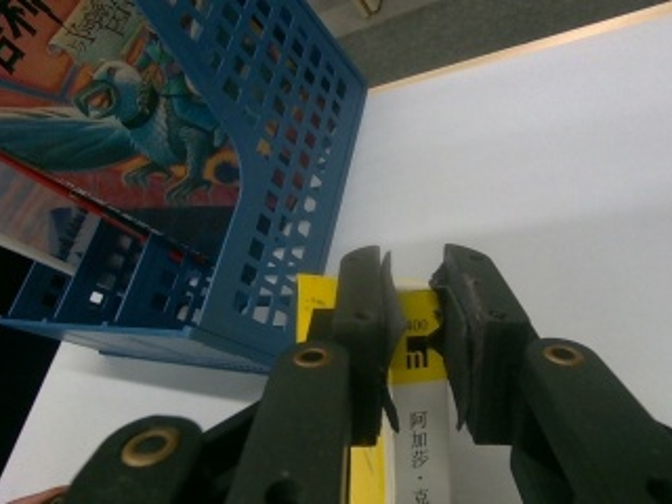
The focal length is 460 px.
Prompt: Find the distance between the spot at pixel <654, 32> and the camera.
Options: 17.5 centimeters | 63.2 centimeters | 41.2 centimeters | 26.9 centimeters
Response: 26.9 centimeters

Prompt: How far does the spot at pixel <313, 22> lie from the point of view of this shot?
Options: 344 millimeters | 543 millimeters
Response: 344 millimeters

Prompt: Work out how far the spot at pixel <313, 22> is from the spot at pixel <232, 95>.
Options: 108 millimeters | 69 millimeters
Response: 108 millimeters

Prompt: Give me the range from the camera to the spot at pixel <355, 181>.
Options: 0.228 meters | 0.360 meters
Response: 0.360 meters

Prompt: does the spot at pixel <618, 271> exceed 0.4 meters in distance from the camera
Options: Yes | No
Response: No

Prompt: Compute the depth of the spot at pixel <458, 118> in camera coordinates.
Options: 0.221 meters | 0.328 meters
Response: 0.328 meters

